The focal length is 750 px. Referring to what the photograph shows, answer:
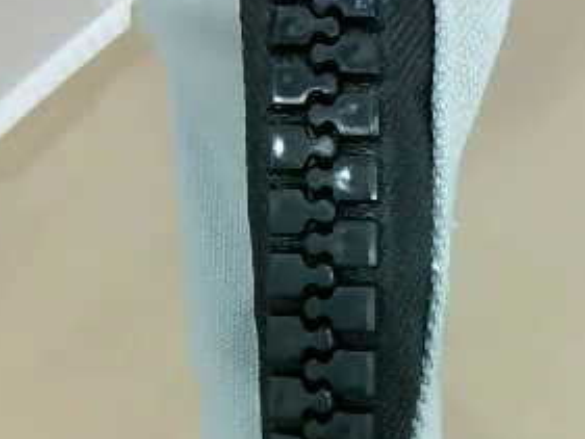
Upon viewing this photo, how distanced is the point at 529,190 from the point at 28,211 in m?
0.350

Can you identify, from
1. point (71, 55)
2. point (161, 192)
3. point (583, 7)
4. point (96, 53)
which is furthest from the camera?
point (583, 7)

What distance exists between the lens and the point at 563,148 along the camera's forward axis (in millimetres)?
529

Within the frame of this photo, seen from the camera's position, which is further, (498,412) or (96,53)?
(498,412)

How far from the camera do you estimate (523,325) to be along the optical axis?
0.522 meters

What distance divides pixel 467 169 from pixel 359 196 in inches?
17.86

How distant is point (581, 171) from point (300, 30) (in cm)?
49.3

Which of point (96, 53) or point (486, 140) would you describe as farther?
point (486, 140)

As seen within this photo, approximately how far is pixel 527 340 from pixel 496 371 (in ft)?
0.106

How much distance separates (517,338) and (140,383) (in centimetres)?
26.6

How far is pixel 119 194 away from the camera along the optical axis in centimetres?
49.7

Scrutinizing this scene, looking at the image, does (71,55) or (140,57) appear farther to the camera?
(140,57)

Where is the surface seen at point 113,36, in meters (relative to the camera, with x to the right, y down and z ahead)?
(-0.114, -0.117, 0.466)

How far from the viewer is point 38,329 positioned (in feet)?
1.606

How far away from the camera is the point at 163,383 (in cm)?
49.7

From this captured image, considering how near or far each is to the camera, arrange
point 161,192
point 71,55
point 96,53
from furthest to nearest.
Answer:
1. point 161,192
2. point 96,53
3. point 71,55

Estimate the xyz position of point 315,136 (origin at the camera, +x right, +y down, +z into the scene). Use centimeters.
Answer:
(0.2, -0.9, 8.4)

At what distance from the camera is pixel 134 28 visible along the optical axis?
0.501 meters

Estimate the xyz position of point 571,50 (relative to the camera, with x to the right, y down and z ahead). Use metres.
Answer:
(0.206, -0.129, 0.531)

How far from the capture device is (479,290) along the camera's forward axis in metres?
0.519

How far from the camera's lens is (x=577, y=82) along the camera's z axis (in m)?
0.531

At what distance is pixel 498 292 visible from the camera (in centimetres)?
52.0

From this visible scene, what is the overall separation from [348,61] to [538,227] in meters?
0.473
